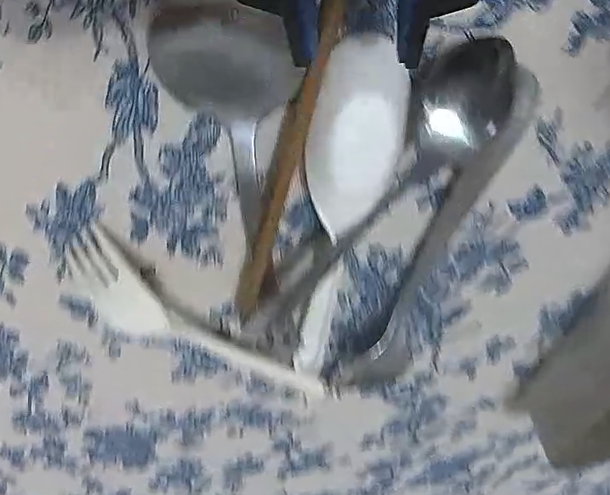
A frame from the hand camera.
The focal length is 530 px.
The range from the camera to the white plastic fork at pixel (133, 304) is 18 cm.
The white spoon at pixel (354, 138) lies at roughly 15 cm from the camera.
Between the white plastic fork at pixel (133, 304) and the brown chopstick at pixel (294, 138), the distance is 8 cm.
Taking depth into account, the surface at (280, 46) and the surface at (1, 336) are 19 cm apart.
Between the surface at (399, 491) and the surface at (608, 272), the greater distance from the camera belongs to the surface at (399, 491).
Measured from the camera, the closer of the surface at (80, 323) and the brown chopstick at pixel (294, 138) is the brown chopstick at pixel (294, 138).
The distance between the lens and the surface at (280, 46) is 13 cm.
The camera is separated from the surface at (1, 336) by 22 cm.
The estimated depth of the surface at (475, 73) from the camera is 15 cm.
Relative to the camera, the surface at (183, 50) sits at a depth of 13 cm.
